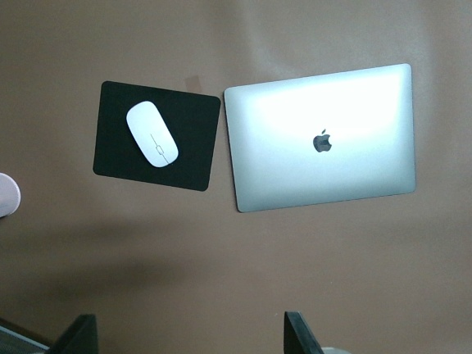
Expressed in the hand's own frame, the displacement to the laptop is 0.194 m to the right, 0.132 m up and 0.377 m forward.
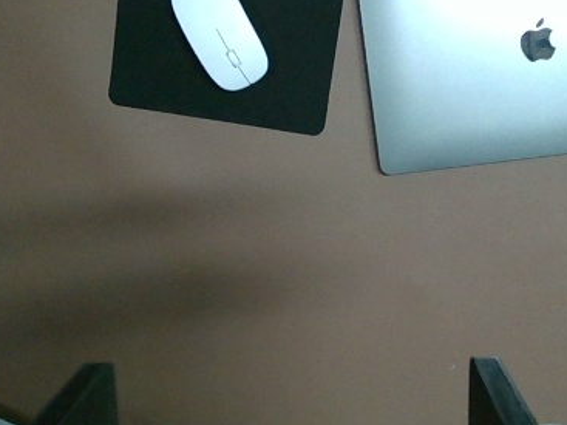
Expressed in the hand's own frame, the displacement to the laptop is 0.200 m to the right, 0.128 m up and 0.380 m forward.
